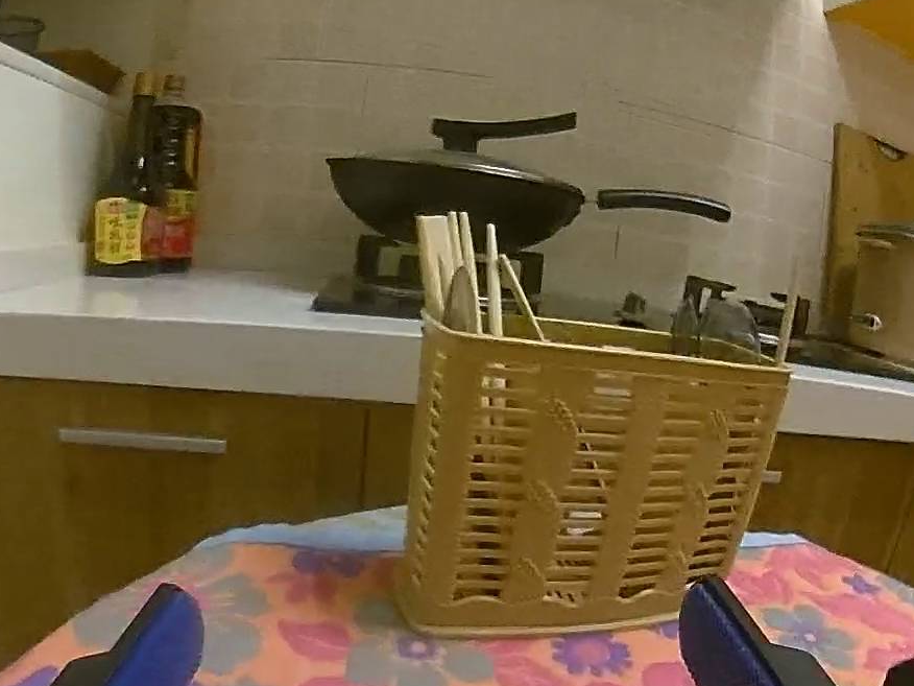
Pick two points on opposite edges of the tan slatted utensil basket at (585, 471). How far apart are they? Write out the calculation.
Actual size ≈ 16.1 cm
Opposite edges: (578, 630), (609, 326)
Size in pixels = √((609 - 578)² + (630 - 326)²) = 306 px
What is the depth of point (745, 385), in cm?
28.5
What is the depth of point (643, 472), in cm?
28.5
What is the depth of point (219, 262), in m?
0.979
